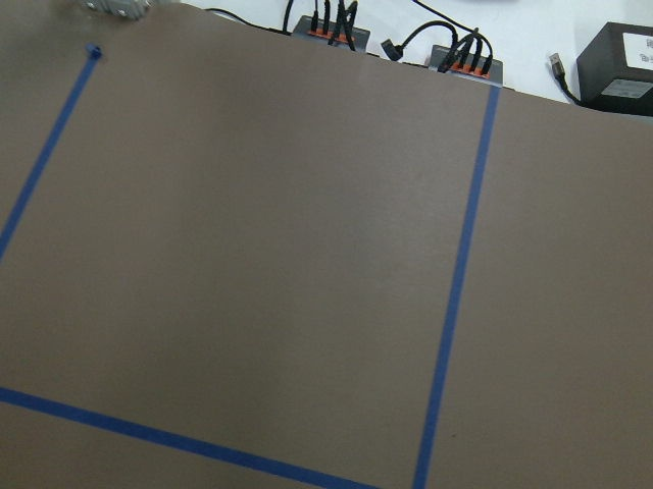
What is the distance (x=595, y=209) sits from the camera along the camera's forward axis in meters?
0.456

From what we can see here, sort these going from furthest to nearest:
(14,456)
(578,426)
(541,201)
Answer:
(541,201)
(578,426)
(14,456)

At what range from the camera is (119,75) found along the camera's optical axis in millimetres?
469

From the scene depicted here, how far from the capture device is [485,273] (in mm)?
430

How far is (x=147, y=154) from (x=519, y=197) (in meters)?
0.358

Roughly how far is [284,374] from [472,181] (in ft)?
0.830

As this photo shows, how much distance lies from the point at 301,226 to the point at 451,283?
5.73 inches

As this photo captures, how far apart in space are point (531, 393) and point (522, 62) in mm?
437

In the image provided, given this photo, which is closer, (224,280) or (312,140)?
(224,280)

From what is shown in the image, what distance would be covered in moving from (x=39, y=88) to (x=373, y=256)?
365 mm

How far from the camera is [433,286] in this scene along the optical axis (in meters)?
0.424

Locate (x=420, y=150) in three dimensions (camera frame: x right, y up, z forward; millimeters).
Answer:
(92, 91, 464)

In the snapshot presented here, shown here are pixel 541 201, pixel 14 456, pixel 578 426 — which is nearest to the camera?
pixel 14 456

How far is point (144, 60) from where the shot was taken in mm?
476

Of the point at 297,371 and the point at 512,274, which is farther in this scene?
the point at 512,274

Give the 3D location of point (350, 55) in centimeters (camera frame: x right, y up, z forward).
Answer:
(2.4, 19.6, 49.2)

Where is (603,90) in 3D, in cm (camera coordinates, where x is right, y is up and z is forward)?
(33.5, 18.6, 57.1)

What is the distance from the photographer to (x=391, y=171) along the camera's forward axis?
45.5 cm

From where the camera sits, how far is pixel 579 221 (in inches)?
17.77

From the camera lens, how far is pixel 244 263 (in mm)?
420

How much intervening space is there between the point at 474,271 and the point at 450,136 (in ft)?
0.458

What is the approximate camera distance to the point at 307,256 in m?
0.426

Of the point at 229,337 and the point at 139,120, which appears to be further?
the point at 139,120
